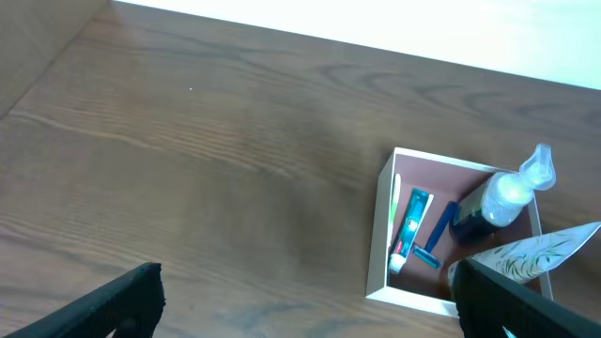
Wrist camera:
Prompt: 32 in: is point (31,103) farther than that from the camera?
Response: No.

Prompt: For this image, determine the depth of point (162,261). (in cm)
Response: 42.3 cm.

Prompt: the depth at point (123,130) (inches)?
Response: 20.6 in.

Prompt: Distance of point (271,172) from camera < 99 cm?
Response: Yes.

